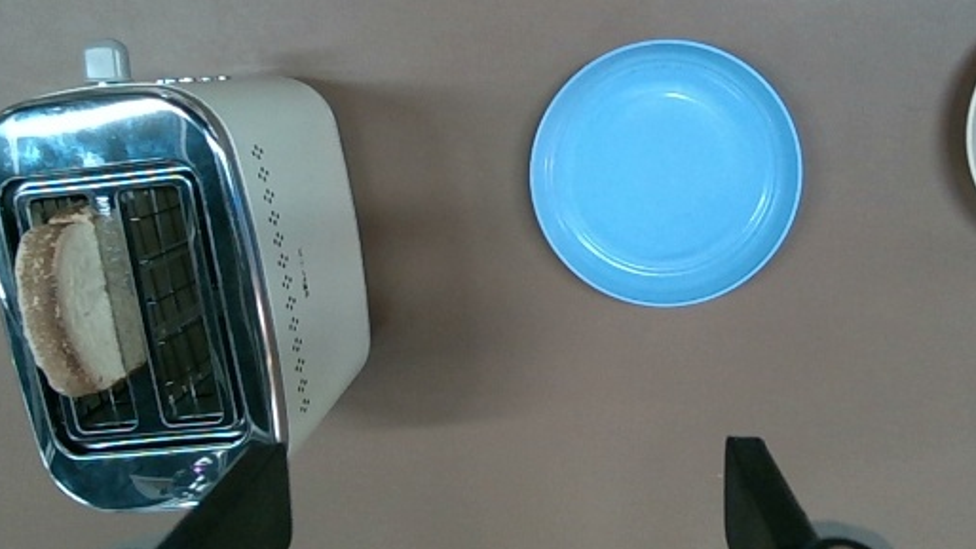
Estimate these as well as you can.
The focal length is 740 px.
The sideways correction needed to align the end effector with the blue plate at (669, 149) is 9.3 cm right.
The side of the gripper that the toaster at (217, 171) is on is the left.
According to the wrist camera, the toaster at (217, 171) sits relative to the claw's center line at 4.4 cm up.
The distance between the lens and the blue plate at (669, 149) is 55.3 cm.
Along where the gripper points, the separation between its tips and the toaster at (217, 171) is 23.6 cm.
